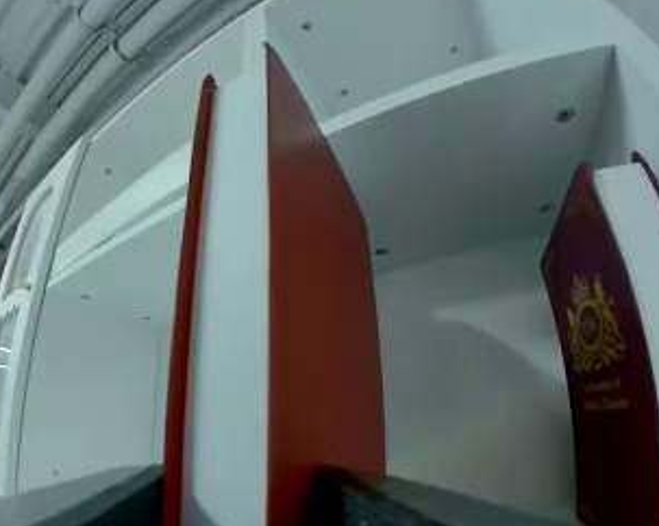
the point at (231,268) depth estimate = 9.4 centimeters
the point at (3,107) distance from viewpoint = 103.5 centimeters
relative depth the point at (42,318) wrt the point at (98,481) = 30.9 centimeters
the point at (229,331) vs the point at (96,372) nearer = The point at (229,331)
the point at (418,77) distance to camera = 52.2 centimeters
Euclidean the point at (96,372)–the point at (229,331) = 50.6 centimeters
